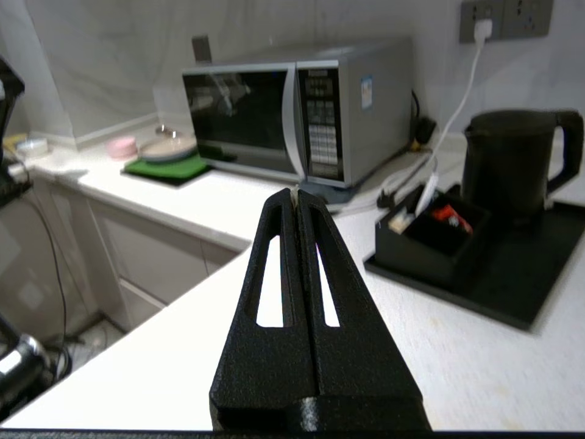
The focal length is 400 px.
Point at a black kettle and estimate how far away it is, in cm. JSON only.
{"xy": [509, 185], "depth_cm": 62.3}
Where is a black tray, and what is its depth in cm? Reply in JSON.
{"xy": [504, 290], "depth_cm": 54.9}
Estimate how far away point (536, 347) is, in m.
0.469
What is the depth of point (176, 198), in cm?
100.8
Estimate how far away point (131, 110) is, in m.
1.655
